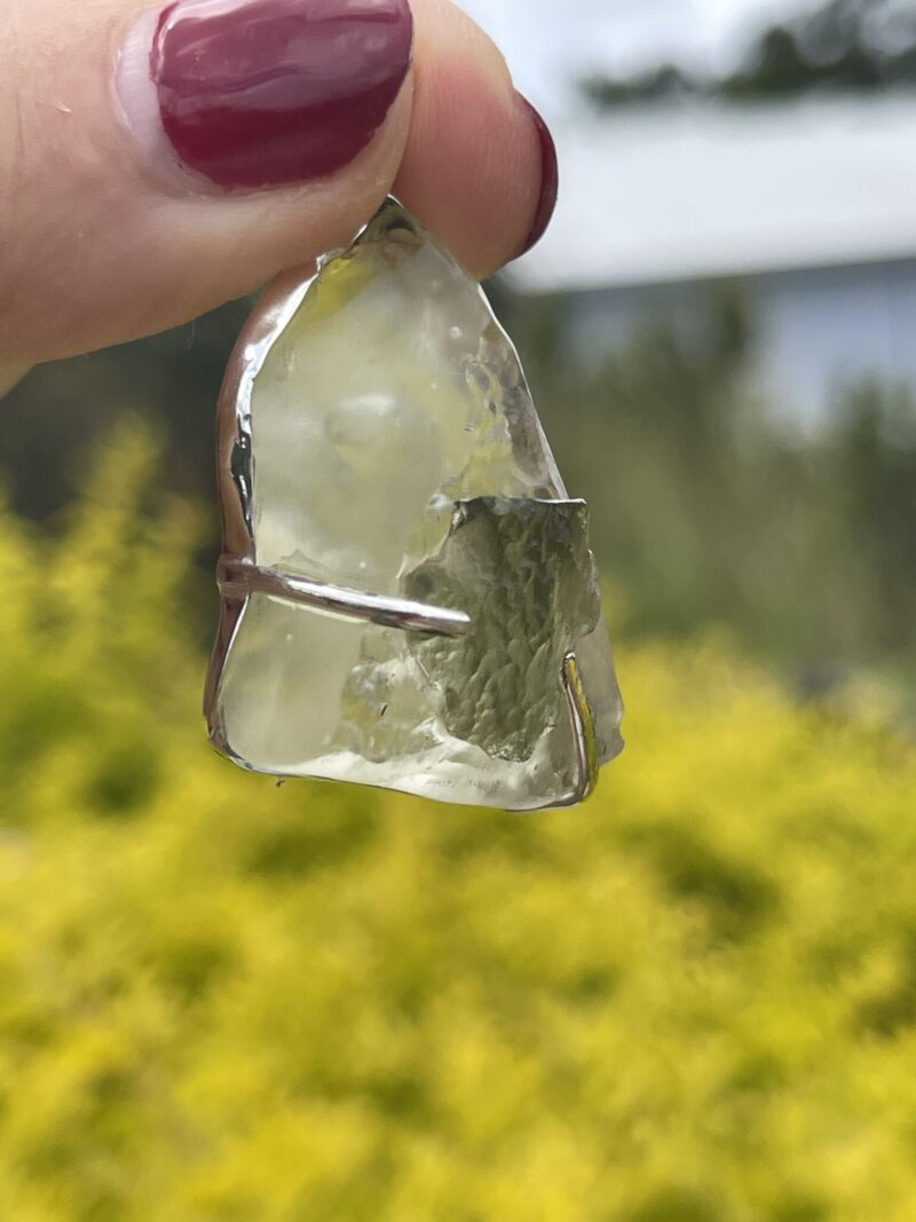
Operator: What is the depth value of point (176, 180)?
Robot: 10.7 cm
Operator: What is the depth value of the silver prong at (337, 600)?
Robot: 10.3 cm
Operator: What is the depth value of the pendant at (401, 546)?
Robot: 10.5 cm
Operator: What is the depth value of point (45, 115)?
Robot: 10.4 cm
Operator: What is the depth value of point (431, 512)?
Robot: 10.6 cm
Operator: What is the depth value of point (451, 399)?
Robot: 10.7 cm
